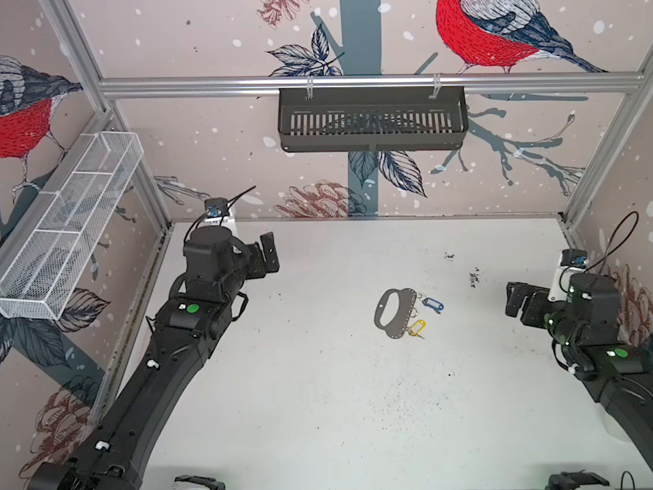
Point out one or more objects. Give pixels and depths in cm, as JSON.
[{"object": "white wire mesh basket", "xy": [39, 282], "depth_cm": 71.9}, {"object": "dark grey hanging shelf basket", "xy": [309, 121], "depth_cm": 97.3}]
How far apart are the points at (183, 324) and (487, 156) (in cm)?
90.5
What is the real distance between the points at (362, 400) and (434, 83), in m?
0.705
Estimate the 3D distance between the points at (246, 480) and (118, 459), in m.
0.460
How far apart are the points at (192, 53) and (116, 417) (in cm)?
78.3
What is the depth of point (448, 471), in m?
0.811
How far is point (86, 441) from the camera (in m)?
0.429
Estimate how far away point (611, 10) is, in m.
0.863
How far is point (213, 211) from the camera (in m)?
0.666
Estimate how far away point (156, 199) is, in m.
1.232
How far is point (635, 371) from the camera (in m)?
0.551
